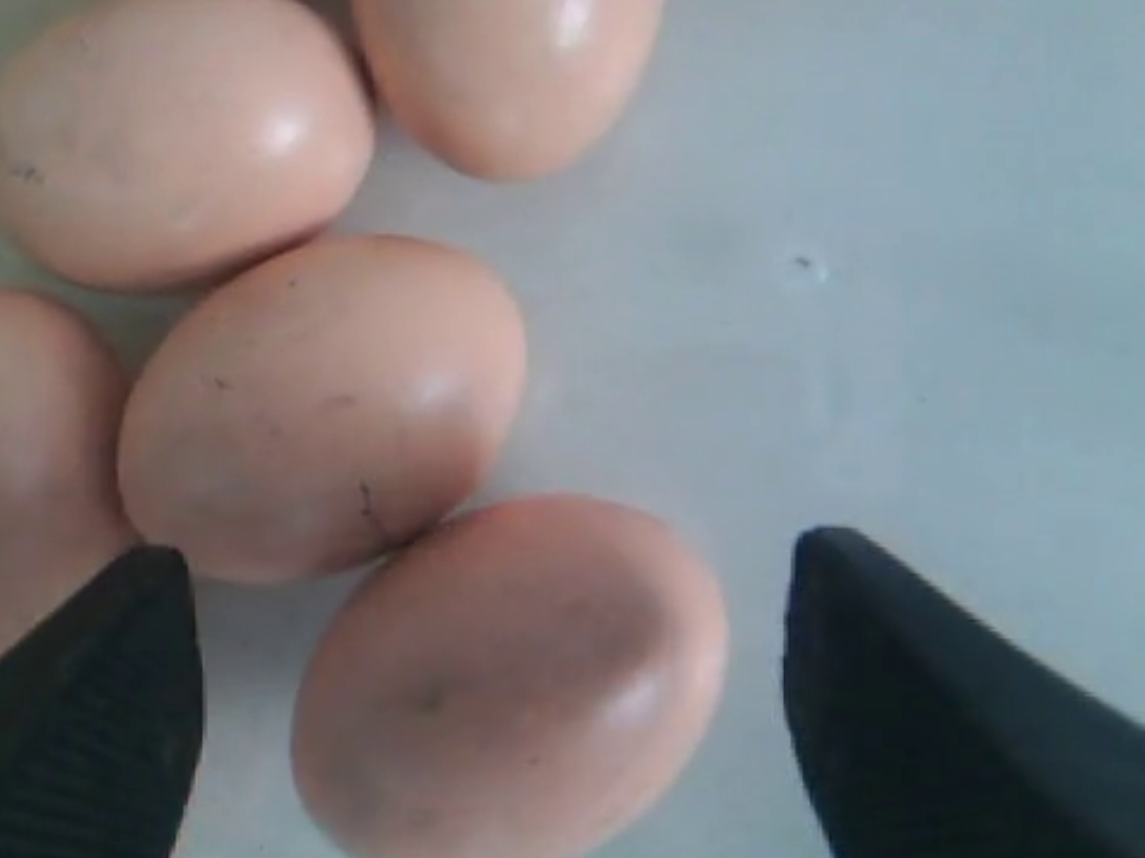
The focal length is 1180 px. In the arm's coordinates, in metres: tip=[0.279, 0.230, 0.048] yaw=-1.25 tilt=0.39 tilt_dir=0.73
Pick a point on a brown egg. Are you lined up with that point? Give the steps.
Brown egg: at (514, 702)
Where the gripper would land: (516, 572)
Error right in the picture ≈ 0.001 m
Error up in the picture ≈ -0.013 m
Picture right, in the arm's axes = (cos(yaw), sin(yaw)) = (cos(-1.25), sin(-1.25)) = (0.315, -0.949)
Picture up, in the arm's axes = (-sin(yaw), cos(yaw)) = (0.949, 0.315)
Move = error right * picture right + error up * picture up = 0.001 * (0.315, -0.949) + (-0.013) * (0.949, 0.315) = (-0.012, -0.005) m
Target = tip + move = (0.279, 0.230) + (-0.012, -0.005) = (0.267, 0.225) m
Length of the move = sqrt((-0.012)^2 + (-0.005)^2) = 0.013 m
Lined up (within 0.02 m)? 0.013 < 0.02, so yes
